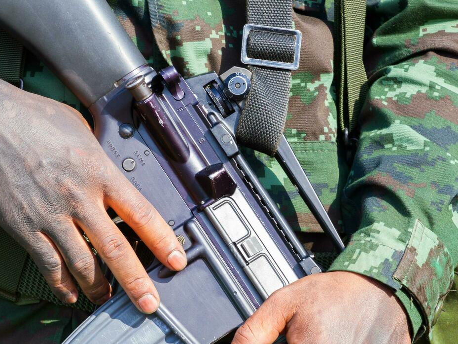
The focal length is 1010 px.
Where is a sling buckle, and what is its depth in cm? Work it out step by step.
Position in the image: (271, 46)
Edge pixels: (242, 43), (300, 51)
Size in pixels = √((300 - 242)² + (51 - 43)²) = 59 px
Real size ≈ 4.0 cm
Depth = focal length × real size / size in pixels = 1010 × 4.0 / 59 = 68.5 cm
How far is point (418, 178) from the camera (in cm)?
69.2
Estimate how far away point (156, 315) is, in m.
0.70
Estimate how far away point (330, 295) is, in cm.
63.6
